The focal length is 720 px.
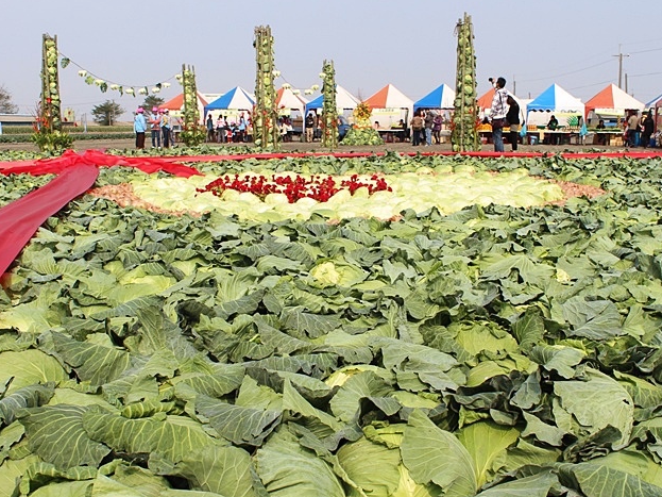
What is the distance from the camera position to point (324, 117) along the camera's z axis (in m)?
28.4

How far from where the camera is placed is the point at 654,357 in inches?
112

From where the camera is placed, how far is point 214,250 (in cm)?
485

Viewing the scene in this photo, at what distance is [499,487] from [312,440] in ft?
1.85

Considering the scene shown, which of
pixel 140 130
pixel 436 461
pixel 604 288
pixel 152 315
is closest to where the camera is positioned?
pixel 436 461

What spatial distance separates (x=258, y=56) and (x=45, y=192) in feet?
57.8

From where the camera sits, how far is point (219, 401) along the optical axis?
94.4 inches

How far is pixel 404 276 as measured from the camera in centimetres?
407

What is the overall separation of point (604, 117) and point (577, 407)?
42726 millimetres

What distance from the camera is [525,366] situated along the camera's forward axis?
2.81 m

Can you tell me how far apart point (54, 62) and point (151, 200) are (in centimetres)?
1576

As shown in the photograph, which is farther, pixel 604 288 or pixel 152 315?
pixel 604 288

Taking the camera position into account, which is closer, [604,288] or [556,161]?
[604,288]

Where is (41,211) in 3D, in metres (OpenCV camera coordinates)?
(-2.37, -0.31, 5.84)

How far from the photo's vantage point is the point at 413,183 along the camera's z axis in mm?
9300

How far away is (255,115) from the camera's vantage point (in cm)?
2502

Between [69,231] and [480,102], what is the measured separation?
138 feet

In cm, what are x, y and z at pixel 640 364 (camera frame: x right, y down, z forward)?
(120, 45, 282)

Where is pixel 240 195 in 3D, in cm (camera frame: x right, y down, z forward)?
(-101, -59, 798)

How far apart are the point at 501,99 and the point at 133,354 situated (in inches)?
624

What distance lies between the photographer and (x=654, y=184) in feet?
31.1

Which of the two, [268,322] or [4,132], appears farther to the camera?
[4,132]

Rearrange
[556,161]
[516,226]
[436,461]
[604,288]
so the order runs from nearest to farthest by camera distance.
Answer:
1. [436,461]
2. [604,288]
3. [516,226]
4. [556,161]
